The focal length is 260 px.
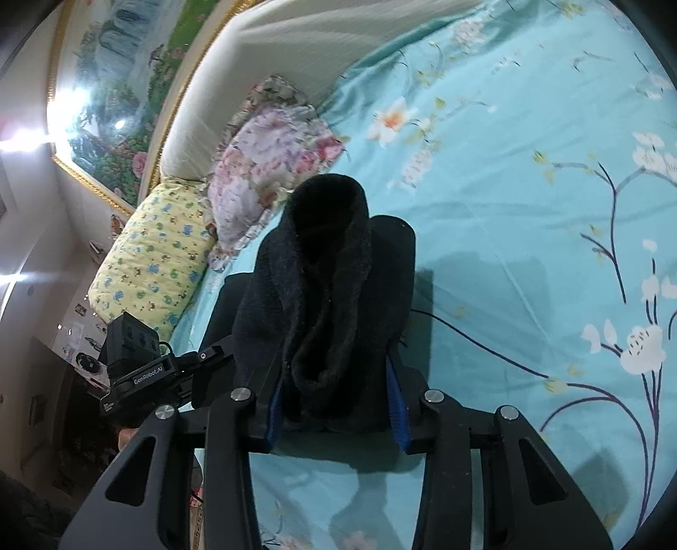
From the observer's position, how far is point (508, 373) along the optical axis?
0.099 meters

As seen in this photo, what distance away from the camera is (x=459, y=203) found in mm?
183

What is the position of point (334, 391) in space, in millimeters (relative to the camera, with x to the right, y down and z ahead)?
(-1, 44, 95)

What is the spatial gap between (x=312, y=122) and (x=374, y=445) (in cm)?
56.1

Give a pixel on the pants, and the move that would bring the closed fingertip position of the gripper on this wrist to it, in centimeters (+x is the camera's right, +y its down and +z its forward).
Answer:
(326, 296), offset (-0.5, -2.9, -2.5)

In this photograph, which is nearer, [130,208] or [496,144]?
[496,144]

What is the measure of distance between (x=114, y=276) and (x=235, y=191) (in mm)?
487

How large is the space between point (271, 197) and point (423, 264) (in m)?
0.438

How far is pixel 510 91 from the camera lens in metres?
0.171

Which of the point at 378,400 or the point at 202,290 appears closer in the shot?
the point at 378,400

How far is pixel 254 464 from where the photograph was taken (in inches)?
8.06

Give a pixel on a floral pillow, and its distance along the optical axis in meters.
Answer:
[271,157], 0.491 meters

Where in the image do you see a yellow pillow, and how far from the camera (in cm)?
(157, 254), 63.8 cm

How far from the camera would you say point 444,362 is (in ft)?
0.433

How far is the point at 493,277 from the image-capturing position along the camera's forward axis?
13.3 centimetres

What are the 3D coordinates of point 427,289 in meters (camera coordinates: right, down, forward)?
(0.062, 0.007, 0.170)

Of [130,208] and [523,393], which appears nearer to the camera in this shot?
[523,393]

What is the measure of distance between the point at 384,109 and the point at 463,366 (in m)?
0.425

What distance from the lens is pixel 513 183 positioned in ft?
0.475

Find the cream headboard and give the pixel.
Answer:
[296,47]

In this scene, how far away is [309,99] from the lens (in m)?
0.474
